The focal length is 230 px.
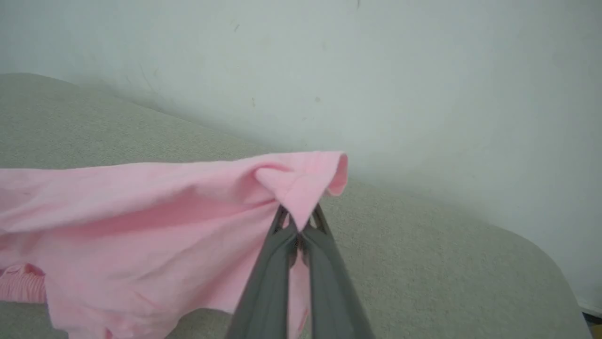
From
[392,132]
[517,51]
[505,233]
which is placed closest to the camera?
[517,51]

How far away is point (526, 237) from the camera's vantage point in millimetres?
477

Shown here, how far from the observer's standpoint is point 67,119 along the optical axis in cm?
38.5

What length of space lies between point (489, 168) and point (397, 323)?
1.125 ft

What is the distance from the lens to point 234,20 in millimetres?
369

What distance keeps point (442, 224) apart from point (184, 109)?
0.570m

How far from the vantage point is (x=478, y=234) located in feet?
1.057

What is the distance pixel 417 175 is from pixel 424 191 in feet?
0.148

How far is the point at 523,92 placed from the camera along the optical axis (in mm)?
311

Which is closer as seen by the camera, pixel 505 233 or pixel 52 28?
pixel 505 233

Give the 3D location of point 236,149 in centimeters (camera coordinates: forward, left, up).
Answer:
(38.0, 10.8, 6.1)

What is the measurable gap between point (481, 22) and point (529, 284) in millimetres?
332

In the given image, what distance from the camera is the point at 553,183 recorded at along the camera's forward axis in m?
0.382

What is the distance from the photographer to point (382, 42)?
32.7 cm

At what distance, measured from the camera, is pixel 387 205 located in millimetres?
337

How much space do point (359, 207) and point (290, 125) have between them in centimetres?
24.0

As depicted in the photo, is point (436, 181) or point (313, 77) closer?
point (313, 77)

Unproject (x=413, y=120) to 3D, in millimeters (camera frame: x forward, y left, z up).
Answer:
(389, -188, 113)

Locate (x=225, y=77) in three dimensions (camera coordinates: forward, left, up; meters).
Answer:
(0.447, 0.147, 0.212)

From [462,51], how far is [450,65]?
0.020 meters

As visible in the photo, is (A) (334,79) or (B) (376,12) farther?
(A) (334,79)

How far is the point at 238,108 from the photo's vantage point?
0.487 meters

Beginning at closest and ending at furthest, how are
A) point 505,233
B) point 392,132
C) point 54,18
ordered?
point 505,233 → point 392,132 → point 54,18
